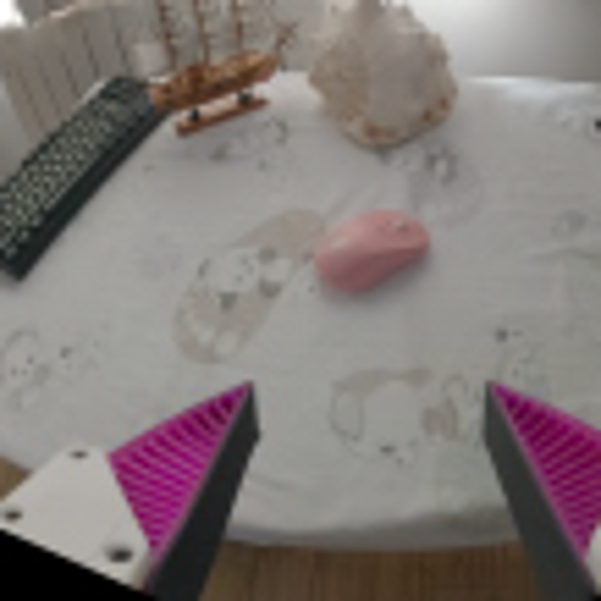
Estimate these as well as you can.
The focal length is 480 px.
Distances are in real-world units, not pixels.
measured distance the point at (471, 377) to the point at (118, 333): 31.6 cm
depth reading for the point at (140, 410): 38.9 cm
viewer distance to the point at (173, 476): 10.5 cm
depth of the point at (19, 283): 48.5 cm
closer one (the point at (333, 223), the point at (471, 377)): the point at (471, 377)
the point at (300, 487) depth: 34.4 cm
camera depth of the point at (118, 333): 43.6 cm
